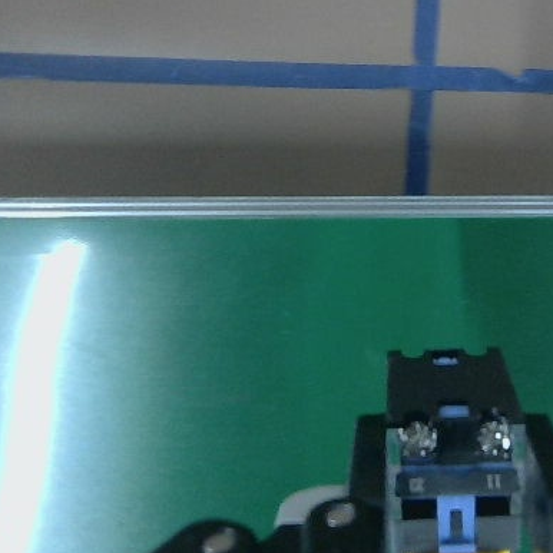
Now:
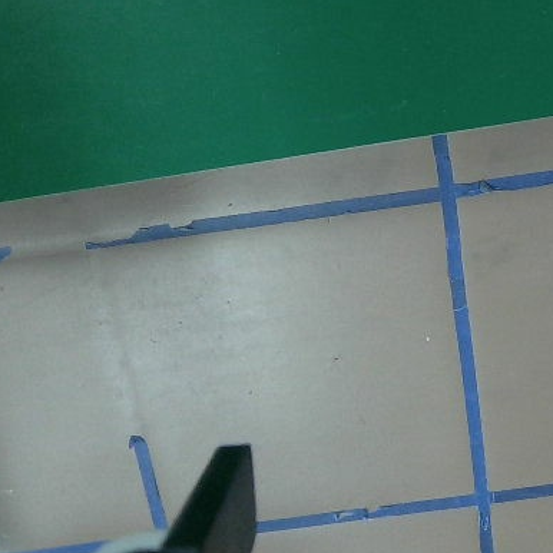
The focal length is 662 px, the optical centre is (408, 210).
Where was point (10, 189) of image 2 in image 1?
out of view
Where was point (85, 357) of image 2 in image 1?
out of view
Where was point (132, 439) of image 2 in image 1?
out of view
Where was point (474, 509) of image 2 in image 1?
out of view
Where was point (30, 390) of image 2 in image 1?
out of view
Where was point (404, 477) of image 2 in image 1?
out of view
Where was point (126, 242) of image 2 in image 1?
out of view
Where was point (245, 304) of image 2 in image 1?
out of view
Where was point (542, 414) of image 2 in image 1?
out of view
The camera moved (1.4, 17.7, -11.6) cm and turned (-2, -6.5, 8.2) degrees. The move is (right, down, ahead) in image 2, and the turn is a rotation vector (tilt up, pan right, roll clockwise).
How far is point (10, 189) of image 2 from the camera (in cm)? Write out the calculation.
Same point in image 1: out of view, so can't triangulate
Depth ~ 37.5 cm
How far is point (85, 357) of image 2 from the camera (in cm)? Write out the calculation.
Same point in image 1: out of view, so can't triangulate
Depth ~ 47.1 cm
